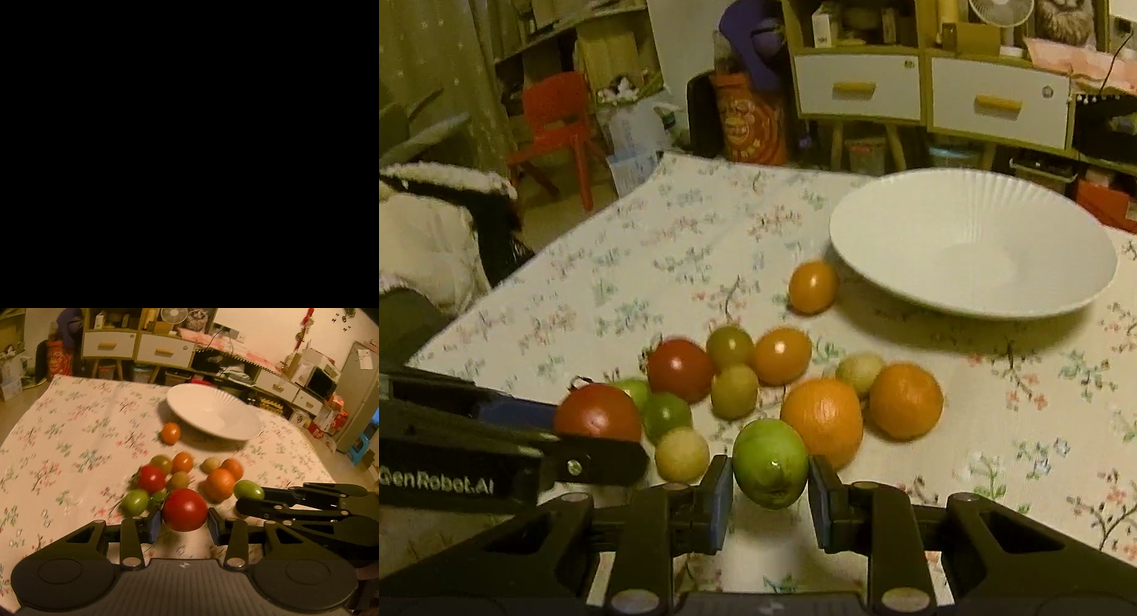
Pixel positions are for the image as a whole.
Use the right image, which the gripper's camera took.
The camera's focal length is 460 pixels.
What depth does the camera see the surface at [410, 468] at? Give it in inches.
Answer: I'd estimate 3.2 inches.
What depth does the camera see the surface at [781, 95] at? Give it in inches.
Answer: 55.0 inches or so.
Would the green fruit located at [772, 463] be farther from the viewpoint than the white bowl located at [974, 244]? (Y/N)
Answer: N
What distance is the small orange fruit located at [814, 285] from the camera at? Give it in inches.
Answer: The small orange fruit located at [814, 285] sits about 11.7 inches away.
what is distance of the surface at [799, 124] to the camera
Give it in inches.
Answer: The camera is 55.8 inches from the surface at [799, 124].
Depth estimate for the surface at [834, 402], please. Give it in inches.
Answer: The camera is 7.7 inches from the surface at [834, 402].
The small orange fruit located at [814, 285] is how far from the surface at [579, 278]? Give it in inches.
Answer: 9.0 inches
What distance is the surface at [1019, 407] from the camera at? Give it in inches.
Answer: Close to 8.2 inches.
